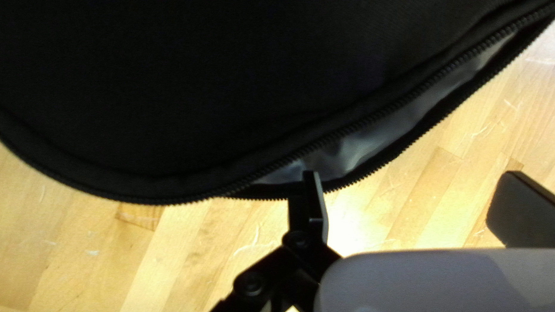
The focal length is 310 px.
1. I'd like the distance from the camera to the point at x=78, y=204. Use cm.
20.1 centimeters.
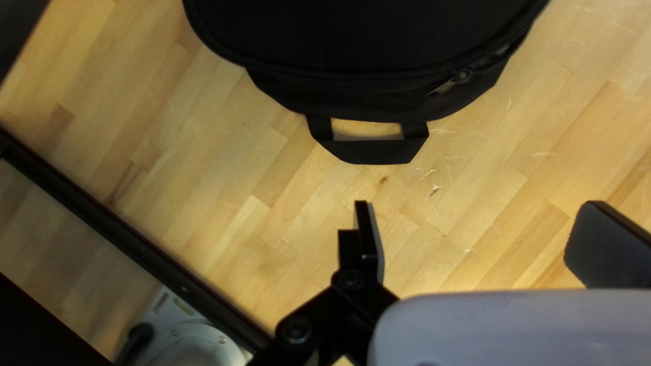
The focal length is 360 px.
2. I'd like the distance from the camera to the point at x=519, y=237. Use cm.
36.2 centimeters.
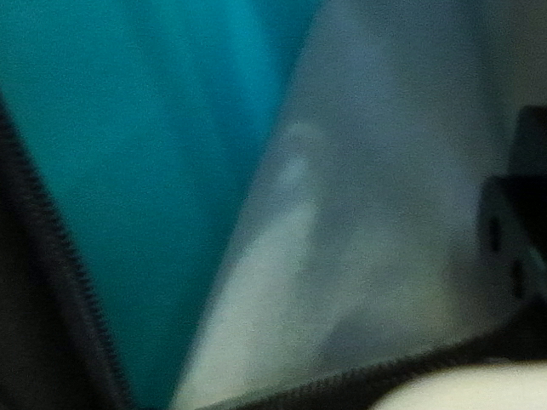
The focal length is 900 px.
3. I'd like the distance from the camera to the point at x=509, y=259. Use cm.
14.0 centimeters.
